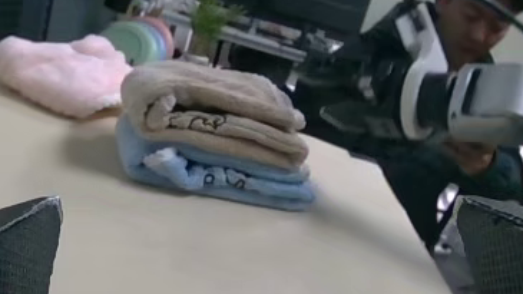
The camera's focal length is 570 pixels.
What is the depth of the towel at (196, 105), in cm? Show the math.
True span ≈ 14.4 cm
Edges: (121, 89), (300, 128)
Apparent span = sqrt((300 - 121)^2 + (128 - 89)^2) = 183 px
Distance = focal length * true span / apparent span = 570 * 14.4 / 183 = 44.9 cm
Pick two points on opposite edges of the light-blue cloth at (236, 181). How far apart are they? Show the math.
True span ≈ 16.2 cm
Edges: (118, 144), (309, 204)
Apparent span = sqrt((309 - 118)^2 + (204 - 144)^2) = 200 px
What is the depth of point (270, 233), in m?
0.406
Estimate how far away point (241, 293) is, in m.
0.308
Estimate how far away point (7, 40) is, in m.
0.552
